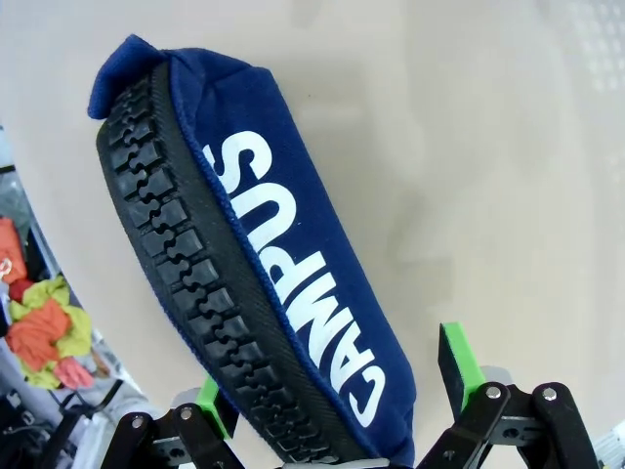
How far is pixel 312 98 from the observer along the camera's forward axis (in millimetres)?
154

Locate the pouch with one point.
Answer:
[264,254]

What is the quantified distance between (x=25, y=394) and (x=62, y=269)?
2.09m

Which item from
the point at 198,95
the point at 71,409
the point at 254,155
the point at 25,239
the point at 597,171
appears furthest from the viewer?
the point at 71,409

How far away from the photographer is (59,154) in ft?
0.52

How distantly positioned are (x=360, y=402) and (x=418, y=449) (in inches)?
4.79

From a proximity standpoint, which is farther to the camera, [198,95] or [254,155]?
[254,155]

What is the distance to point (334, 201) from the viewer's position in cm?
17.1

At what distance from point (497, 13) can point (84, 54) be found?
0.22 metres

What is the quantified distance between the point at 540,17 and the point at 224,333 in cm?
21.0

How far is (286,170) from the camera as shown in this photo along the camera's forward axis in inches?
5.85

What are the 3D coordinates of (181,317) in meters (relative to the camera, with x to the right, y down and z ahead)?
(-0.034, 0.019, 0.083)

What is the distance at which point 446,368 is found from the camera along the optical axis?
0.12 m

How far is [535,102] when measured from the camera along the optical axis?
0.498 feet

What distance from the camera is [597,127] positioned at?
0.15 metres

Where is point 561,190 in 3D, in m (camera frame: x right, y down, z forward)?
(0.141, -0.029, 0.167)

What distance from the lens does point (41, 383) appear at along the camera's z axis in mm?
1036

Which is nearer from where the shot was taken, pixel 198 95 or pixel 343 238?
pixel 198 95
